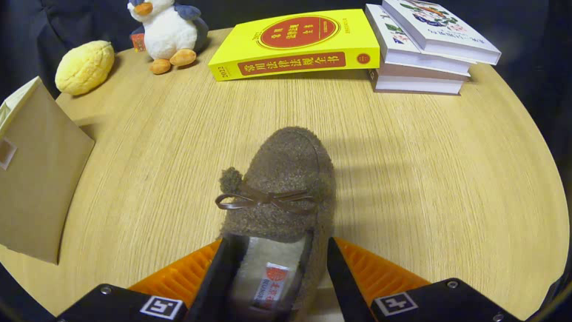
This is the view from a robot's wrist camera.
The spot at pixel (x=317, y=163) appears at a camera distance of 20 cm.
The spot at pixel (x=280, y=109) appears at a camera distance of 33 cm.
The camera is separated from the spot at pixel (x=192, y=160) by 29 cm.
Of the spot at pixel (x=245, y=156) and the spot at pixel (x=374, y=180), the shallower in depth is the spot at pixel (x=374, y=180).
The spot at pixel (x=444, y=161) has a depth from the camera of 25 cm.
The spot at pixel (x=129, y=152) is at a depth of 31 cm.
